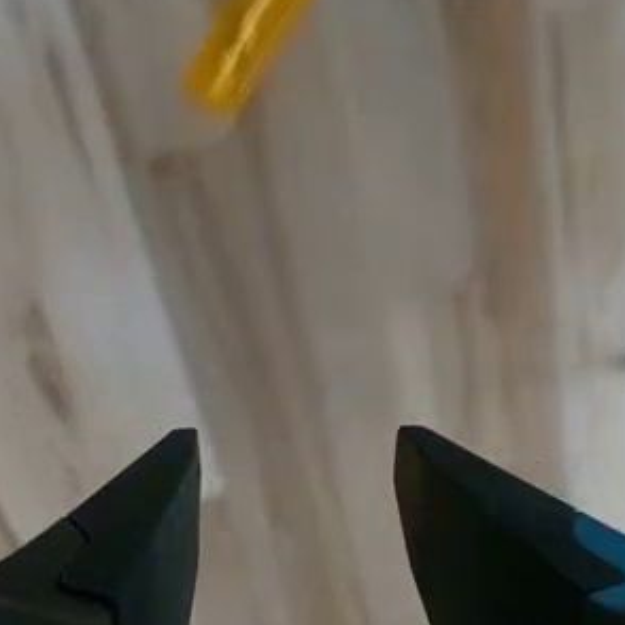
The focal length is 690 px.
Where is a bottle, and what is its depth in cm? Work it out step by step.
Location: (260, 15)
Opposite edges: (226, 2), (283, 39)
Size in pixels = sqrt((283 - 226)^2 + (39 - 2)^2) = 68 px
Physical size ≈ 2.4 cm
Depth = focal length * physical size / size in pixels = 690 * 2.4 / 68 = 24.4 cm
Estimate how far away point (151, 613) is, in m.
0.07
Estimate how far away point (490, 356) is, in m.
0.31
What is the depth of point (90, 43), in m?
0.23
